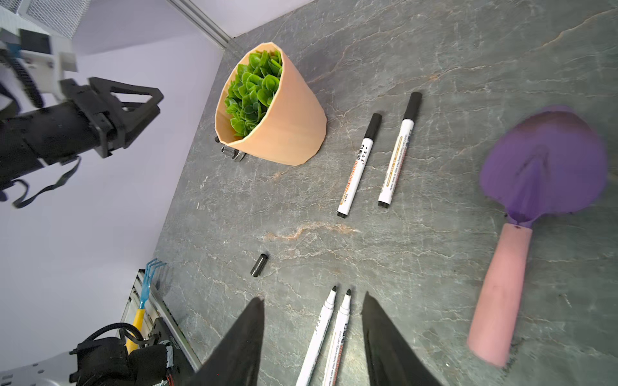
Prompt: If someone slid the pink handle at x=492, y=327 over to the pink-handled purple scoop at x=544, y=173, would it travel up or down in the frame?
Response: up

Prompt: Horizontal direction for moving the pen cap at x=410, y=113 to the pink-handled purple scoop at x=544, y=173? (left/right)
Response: right

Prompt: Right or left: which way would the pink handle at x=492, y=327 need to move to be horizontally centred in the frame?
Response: left

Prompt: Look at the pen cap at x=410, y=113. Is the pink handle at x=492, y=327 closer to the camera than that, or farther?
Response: closer

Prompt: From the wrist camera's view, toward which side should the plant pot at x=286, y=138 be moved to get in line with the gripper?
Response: right

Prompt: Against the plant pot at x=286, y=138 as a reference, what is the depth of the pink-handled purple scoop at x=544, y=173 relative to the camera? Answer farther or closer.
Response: closer

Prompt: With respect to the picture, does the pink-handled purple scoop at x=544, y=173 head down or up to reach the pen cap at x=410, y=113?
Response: up

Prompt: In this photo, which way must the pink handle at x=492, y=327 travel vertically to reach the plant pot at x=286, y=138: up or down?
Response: up

